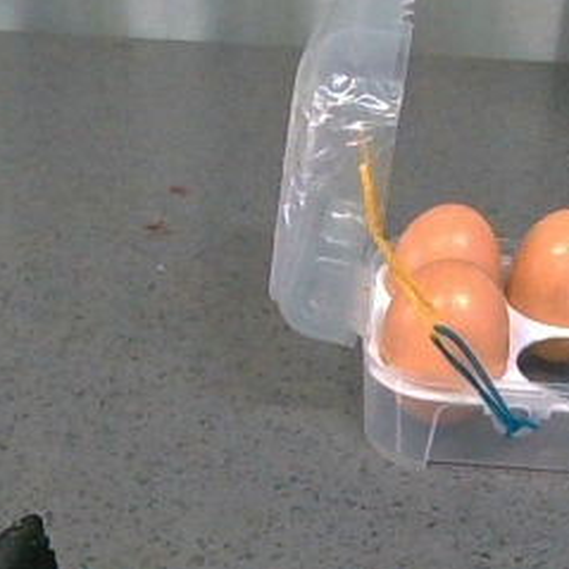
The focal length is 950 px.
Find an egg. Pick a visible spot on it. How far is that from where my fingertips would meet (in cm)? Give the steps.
Where the fingertips would meet: pixel (439, 552), depth ≈ 10.2 cm
Egg: pixel (444, 232), depth ≈ 33.5 cm
Forward = object depth - fingertip depth = 33.5 - 10.2 = 23.3 cm
Right of the fingertips ≈ 2.2 cm
Down from the fingertips ≈ -6.4 cm
Total distance = sqrt(forward^2 + right^2 + down^2) = sqrt(23.3^2 + 2.2^2 + (-6.4)^2) = 24.3 cm
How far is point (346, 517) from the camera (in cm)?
29.1
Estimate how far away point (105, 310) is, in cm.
38.9
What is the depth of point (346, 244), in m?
0.277
